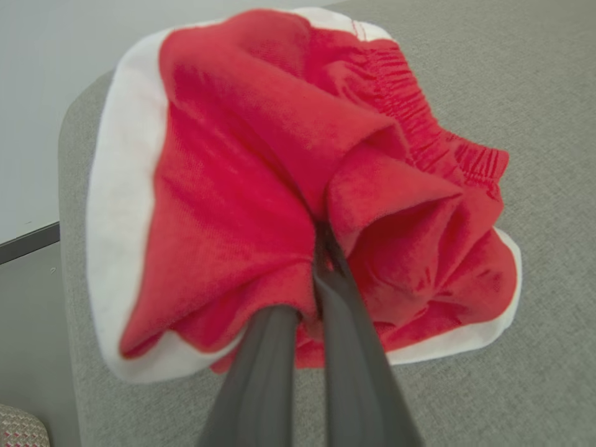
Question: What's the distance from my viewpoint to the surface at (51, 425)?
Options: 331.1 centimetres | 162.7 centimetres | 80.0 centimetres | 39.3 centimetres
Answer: 39.3 centimetres

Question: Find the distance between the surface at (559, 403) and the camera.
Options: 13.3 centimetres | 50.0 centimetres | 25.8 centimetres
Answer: 13.3 centimetres

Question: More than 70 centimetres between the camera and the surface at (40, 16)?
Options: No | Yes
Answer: No

